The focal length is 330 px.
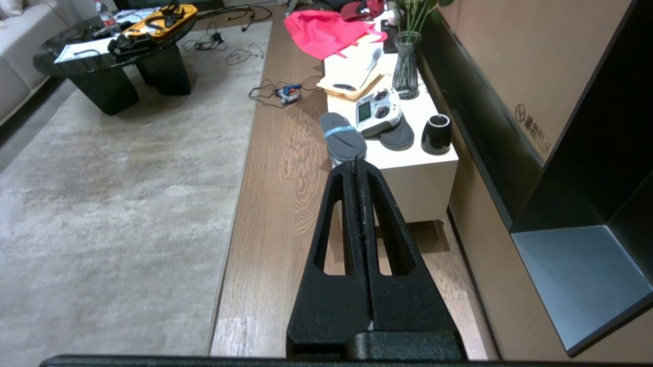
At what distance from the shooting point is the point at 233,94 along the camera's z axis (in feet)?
7.05

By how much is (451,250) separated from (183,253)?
1060 millimetres

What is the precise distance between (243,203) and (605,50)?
1.31 metres

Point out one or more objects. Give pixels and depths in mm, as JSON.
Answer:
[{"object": "floor", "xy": [286, 204], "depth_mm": 1462}]

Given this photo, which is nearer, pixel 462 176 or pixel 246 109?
pixel 462 176

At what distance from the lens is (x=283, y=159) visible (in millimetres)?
1666

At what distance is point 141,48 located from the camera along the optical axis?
5.799 ft

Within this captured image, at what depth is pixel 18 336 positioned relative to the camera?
1181 mm

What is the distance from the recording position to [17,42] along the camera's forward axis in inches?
84.50

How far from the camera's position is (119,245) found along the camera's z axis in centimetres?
140.7

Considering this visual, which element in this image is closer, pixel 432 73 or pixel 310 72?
pixel 432 73

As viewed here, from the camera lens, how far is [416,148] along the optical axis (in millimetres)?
1034

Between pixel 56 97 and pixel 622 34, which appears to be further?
pixel 56 97

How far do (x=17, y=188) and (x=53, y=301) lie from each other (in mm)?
870

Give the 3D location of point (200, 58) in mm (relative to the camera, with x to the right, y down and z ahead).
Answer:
(-958, -949, 2560)

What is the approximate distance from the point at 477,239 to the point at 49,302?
159.3 cm

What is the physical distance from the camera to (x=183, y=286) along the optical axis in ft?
4.06

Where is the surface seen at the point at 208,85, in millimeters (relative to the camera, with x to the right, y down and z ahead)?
(-785, -648, 2258)
